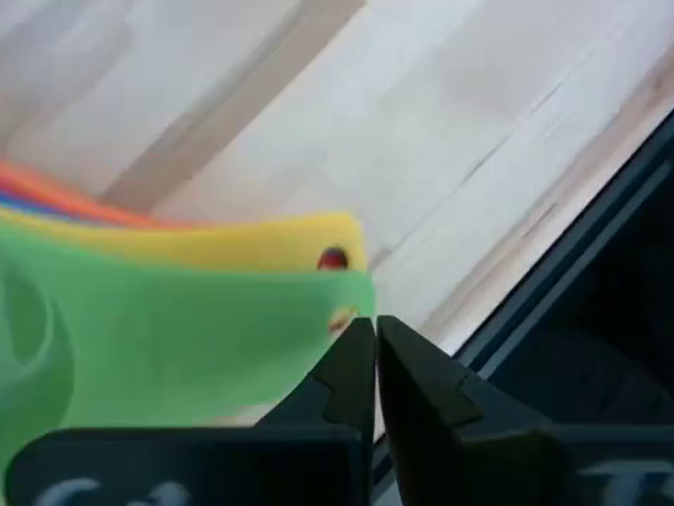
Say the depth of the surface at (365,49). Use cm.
16.2 cm
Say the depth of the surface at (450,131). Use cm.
18.3 cm
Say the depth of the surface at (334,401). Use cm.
6.5 cm
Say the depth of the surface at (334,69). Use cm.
16.0 cm
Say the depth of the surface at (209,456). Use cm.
3.5 cm
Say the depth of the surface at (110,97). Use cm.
13.7 cm
